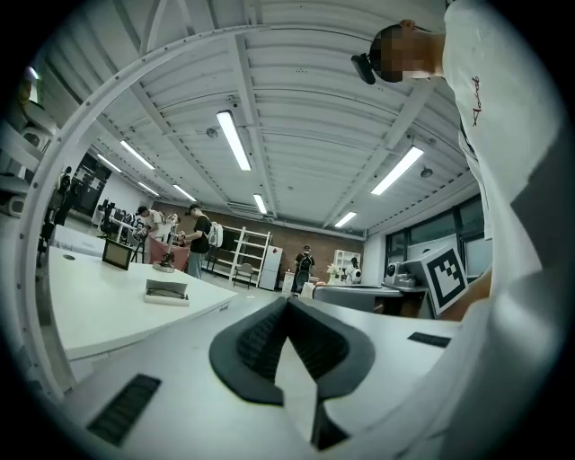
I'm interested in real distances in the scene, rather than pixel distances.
What's the distance between the spot at pixel (363,247) and the spot at pixel (367,212)? Tell me briefly.
Close to 1.78 m.

Work out whether the spot at pixel (367,212) or the spot at pixel (361,142) is the more distant one. Tell me briefly.
The spot at pixel (367,212) is further away.

I need the actual distance from the spot at pixel (365,213) to the spot at pixel (278,228), not the on-screen one. Tell me briefly.
It's about 3.00 m.

